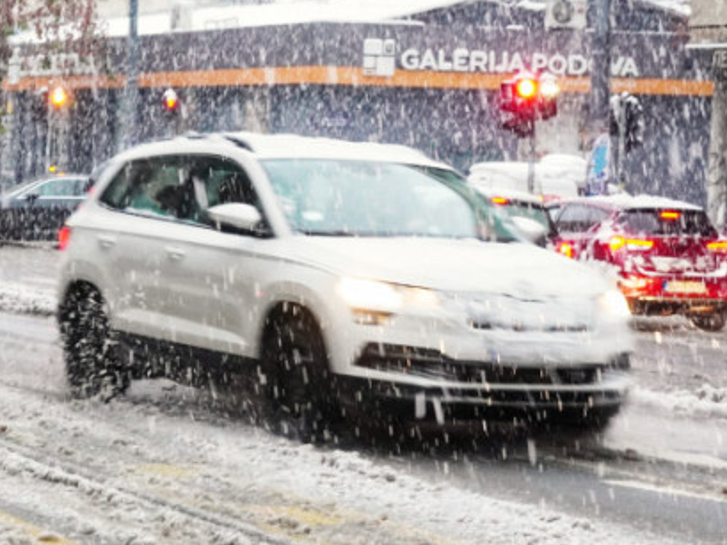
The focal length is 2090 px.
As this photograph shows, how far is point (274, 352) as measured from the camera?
11.3 m

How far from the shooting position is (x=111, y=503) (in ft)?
28.8

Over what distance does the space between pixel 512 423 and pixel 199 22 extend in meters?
49.9

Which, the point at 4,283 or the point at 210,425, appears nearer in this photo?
the point at 210,425

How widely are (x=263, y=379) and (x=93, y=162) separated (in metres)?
49.7

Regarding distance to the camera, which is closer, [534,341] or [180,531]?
[180,531]

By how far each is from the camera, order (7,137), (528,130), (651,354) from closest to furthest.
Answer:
(651,354) < (528,130) < (7,137)

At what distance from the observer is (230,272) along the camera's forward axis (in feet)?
38.0

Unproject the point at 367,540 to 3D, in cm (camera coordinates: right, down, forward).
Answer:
(1, 105, 817)

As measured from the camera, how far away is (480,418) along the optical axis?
37.1 ft

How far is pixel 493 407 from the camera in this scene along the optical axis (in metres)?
10.8

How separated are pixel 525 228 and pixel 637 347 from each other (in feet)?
26.8

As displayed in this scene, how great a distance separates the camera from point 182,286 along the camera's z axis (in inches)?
472

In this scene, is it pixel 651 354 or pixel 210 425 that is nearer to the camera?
pixel 210 425

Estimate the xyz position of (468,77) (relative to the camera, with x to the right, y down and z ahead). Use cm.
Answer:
(258, -485, 5243)

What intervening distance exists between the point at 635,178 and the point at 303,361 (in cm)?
4437

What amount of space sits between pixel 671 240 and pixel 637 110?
9.84m

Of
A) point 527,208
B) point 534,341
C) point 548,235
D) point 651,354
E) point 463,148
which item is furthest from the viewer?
point 463,148

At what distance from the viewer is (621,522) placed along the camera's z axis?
8854 mm

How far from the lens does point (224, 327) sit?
1161 centimetres

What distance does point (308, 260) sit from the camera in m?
11.1

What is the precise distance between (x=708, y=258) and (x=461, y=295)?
1302cm

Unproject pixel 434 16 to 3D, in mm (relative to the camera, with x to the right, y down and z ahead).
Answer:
(1756, -6382, 52695)
